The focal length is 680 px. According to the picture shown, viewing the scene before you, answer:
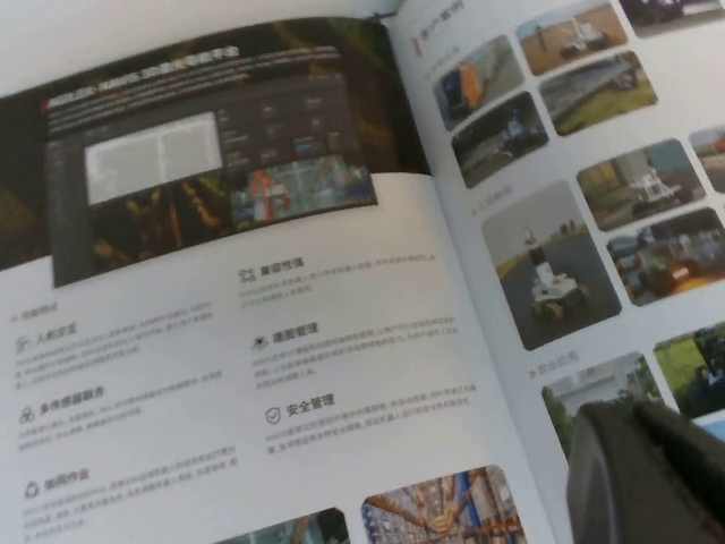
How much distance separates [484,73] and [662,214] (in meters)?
0.109

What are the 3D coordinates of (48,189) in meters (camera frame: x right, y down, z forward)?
(-0.147, -0.044, 0.327)

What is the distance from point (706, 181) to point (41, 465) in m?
0.285

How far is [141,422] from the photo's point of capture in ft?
0.903

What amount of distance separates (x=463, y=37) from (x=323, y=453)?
0.685 feet

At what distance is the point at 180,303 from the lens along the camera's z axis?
0.961ft

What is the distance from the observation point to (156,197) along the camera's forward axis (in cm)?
31.6

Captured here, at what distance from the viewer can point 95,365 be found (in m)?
0.288

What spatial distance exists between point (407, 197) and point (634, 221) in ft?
0.326

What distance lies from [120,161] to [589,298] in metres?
0.221

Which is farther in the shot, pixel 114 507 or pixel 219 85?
pixel 219 85

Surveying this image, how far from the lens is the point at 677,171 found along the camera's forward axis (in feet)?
0.891

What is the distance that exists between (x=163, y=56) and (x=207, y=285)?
131 mm

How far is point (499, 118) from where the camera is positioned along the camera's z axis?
312 millimetres

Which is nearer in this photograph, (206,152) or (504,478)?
(504,478)

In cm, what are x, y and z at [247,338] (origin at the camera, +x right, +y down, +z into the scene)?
(-4.6, 2.3, 28.3)

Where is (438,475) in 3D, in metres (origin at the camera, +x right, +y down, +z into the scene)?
(0.030, 0.073, 0.258)

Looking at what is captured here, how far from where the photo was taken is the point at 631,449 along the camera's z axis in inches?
3.65

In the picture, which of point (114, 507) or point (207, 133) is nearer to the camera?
point (114, 507)

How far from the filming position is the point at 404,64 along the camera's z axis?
0.358 metres

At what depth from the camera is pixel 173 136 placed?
1.077ft
